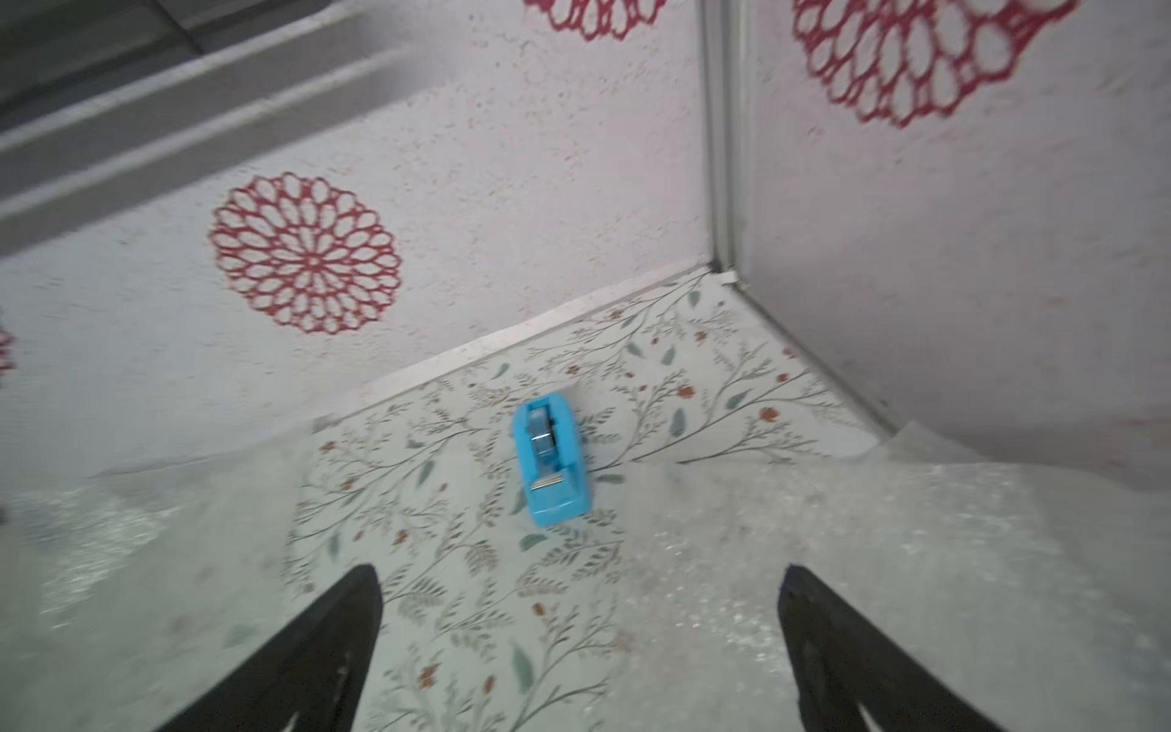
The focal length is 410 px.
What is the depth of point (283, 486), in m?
0.454
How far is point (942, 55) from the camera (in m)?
0.234
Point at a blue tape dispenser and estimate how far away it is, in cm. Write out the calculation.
Location: (543, 425)
Endpoints: (520, 466), (581, 452)
Size in pixels = √((581 − 520)² + (466 − 452)²) = 63 px
Real size ≈ 5.3 cm
Depth = focal length × real size / size in pixels = 410 × 5.3 / 63 = 34.5 cm
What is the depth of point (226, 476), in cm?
49.1
